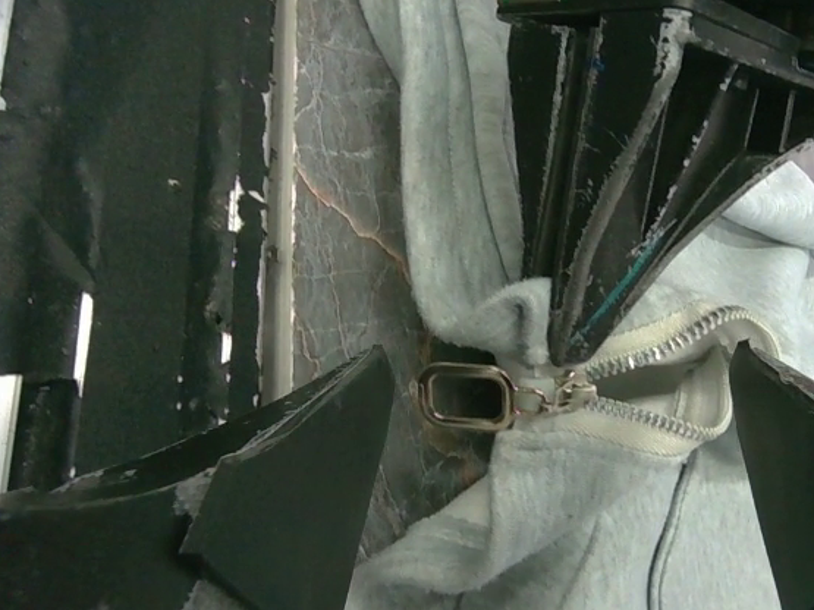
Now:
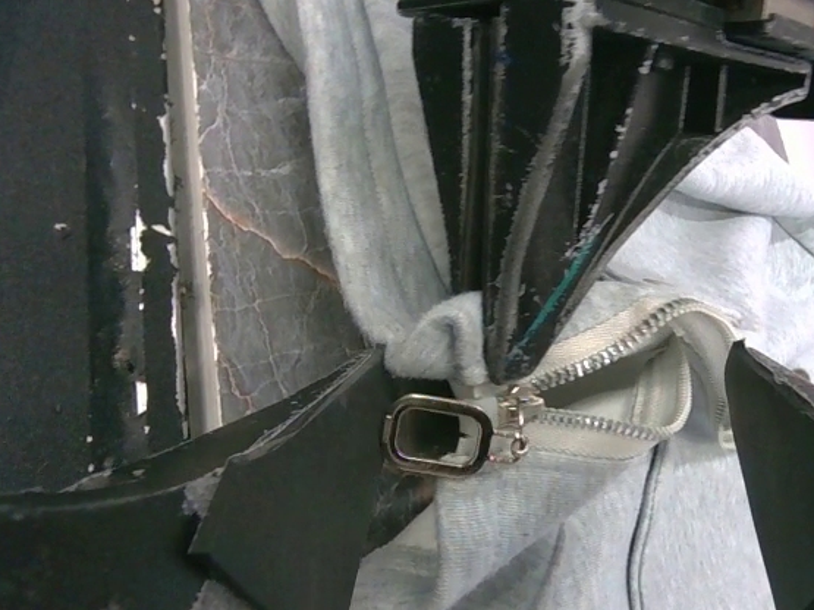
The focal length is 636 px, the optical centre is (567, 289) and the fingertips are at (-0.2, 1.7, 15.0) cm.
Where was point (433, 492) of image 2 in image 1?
[483, 468]
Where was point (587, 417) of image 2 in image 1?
[634, 410]
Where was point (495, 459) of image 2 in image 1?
[546, 437]
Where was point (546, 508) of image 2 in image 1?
[590, 492]
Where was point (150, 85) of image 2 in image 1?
[258, 64]
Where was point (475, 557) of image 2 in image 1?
[524, 528]
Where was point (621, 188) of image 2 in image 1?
[685, 196]
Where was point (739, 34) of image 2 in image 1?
[812, 62]
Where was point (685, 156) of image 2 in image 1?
[749, 171]
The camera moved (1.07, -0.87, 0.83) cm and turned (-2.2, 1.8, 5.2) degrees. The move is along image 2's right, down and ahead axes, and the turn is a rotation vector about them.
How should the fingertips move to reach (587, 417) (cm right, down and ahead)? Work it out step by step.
Same point in image 1: (634, 410)
Lens distortion: small
Corrected for the turn = (634, 410) rotated by (2.2, -1.8, -5.2) degrees = (623, 379)
Shift in y = 379 − 417 = -38 px
Pixels from centre = 379 − 289 = 90 px
Depth = (focal length × move down − pixels from centre × move ahead) / shift = (636 × (-0.87) − 90 × 0.83) / (-38) = (-553.32 − 74.7) / (-38) = -628.02 / (-38) = 16.5 cm
Right of the camera = (x − centre x) × depth / focal length = (587 − 567) × 16.5 / 636 = 0.5 cm
Down from the camera = (y − centre y) × depth / focal length = (417 − 289) × 16.5 / 636 = 3.3 cm
From the fingertips = (right, down, depth) − fingertips = (0.5, 3.3, 16.5) − (-0.2, 1.7, 15.0) = (0.7, 1.6, 1.5) cm
Between the fingers? no
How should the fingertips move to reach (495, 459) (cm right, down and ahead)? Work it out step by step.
Same point in image 1: (546, 437)
Lens distortion: small
Corrected for the turn = (546, 437) rotated by (2.2, -1.8, -5.2) degrees = (539, 414)
Shift in y = 414 − 459 = -45 px
Pixels from centre = 414 − 289 = 125 px
Depth = (focal length × move down − pixels from centre × move ahead) / shift = (636 × (-0.87) − 125 × 0.83) / (-45) = (-553.32 − 103.75) / (-45) = -657.07 / (-45) = 14.6 cm
Right of the camera = (x − centre x) × depth / focal length = (495 − 567) × 14.6 / 636 = -1.7 cm
Down from the camera = (y − centre y) × depth / focal length = (459 − 289) × 14.6 / 636 = 3.9 cm
From the fingertips = (right, down, depth) − fingertips = (-1.7, 3.9, 14.6) − (-0.2, 1.7, 15.0) = (-1.5, 2.2, -0.4) cm
Between the fingers? maybe
